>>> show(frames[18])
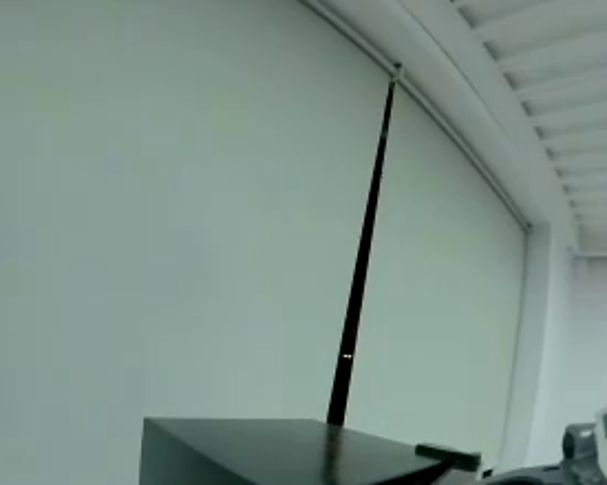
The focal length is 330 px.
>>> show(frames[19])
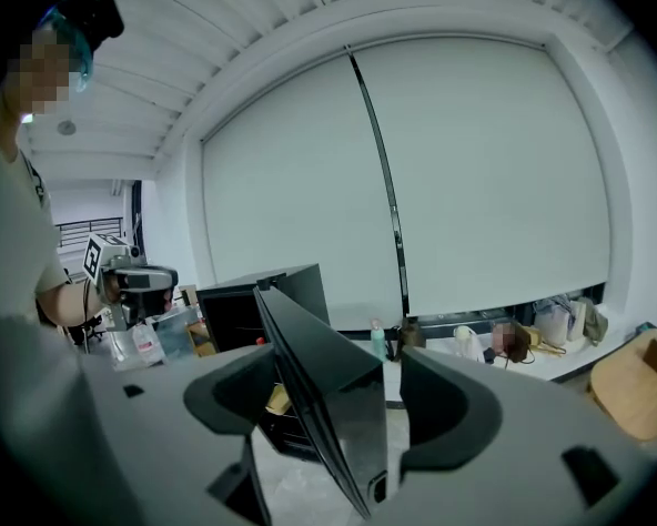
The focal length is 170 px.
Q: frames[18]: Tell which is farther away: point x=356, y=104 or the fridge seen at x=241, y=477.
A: Point x=356, y=104, it's more distant.
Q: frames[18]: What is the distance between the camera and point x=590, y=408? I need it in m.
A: That's 2.21 m.
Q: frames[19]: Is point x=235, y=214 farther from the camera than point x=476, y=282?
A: yes
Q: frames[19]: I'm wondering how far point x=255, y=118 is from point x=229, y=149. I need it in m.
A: I'd say 0.38 m.
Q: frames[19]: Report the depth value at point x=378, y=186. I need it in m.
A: 0.90 m, roughly.
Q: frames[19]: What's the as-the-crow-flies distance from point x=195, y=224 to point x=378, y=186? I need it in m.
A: That's roughly 1.72 m.
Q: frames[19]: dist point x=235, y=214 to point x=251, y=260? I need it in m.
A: Around 0.43 m, point to point.
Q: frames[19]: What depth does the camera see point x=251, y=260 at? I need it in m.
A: Depth: 1.36 m.
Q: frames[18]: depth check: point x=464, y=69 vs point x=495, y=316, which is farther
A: My answer is point x=495, y=316.
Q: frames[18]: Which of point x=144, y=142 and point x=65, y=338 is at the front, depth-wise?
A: Point x=65, y=338, by the look of it.
